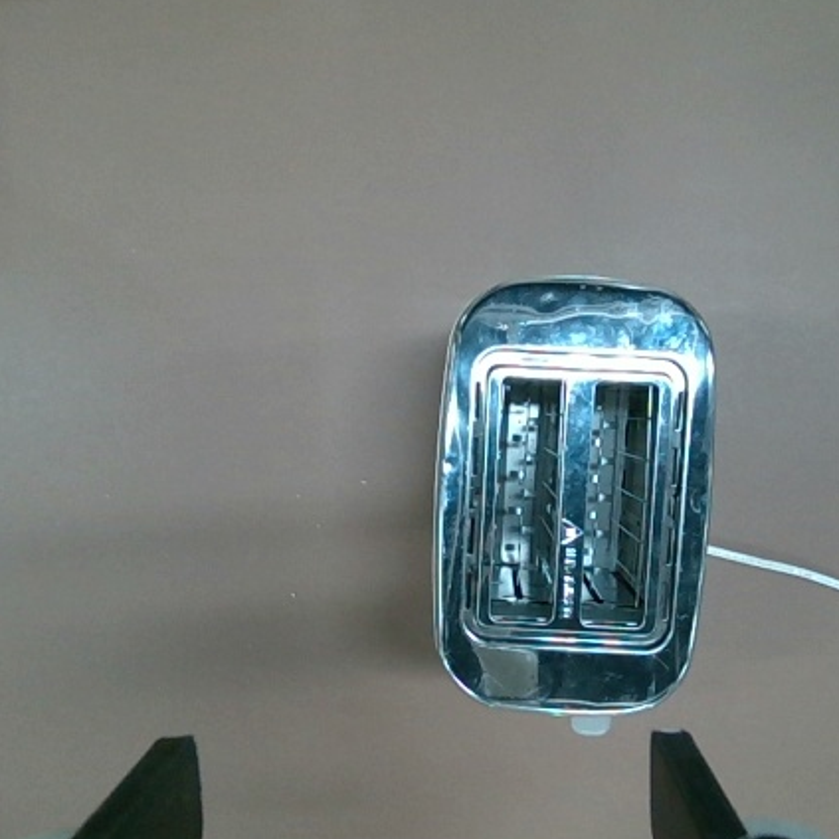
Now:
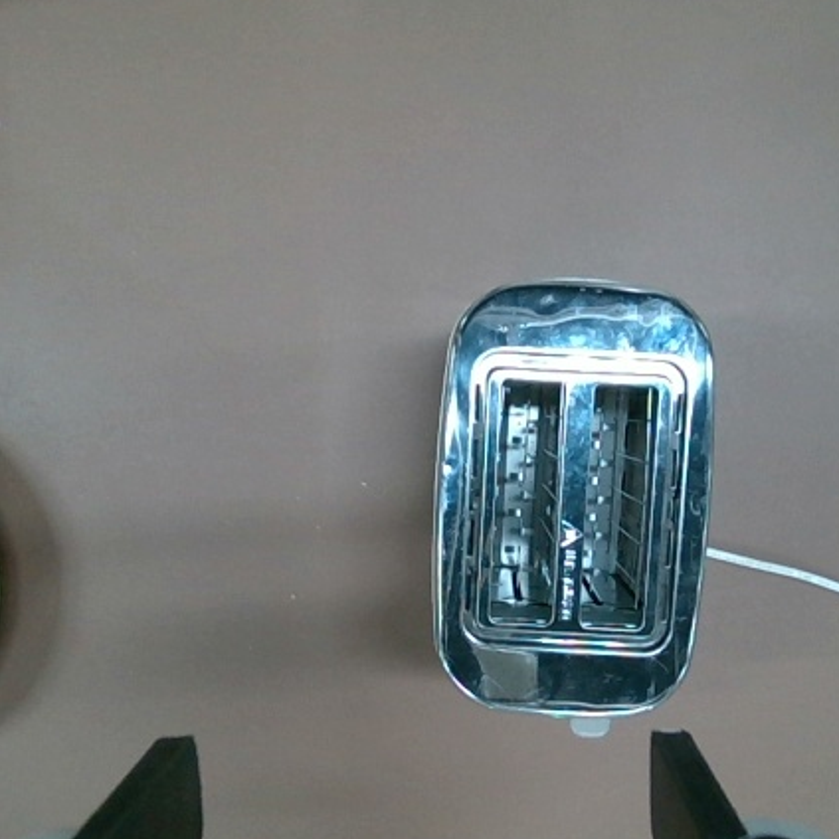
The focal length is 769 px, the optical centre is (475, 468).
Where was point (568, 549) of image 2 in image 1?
[569, 547]
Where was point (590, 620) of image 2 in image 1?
[591, 618]
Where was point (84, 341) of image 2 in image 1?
[83, 339]
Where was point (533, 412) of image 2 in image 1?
[533, 410]
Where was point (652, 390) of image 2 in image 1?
[652, 388]
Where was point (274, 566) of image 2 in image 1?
[273, 565]
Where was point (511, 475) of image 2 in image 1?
[511, 473]
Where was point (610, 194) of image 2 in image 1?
[610, 192]
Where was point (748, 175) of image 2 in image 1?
[749, 172]
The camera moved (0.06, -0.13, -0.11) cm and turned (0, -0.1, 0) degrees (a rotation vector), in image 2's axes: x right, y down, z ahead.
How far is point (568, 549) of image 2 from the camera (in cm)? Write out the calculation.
In image 1: (569, 547)
Lens distortion: small
Corrected for the turn = (569, 547) rotated by (0, 0.1, 0) degrees = (570, 547)
Disparity in x = 570 - 568 = 2 px, too small to triangulate
Estimated depth: about 44.0 cm
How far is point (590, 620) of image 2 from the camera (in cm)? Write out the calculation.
In image 1: (591, 618)
Lens distortion: small
Corrected for the turn = (591, 618) rotated by (0, 0.1, 0) degrees = (592, 618)
Disparity in x = 592 - 590 = 2 px, too small to triangulate
Estimated depth: about 44.6 cm
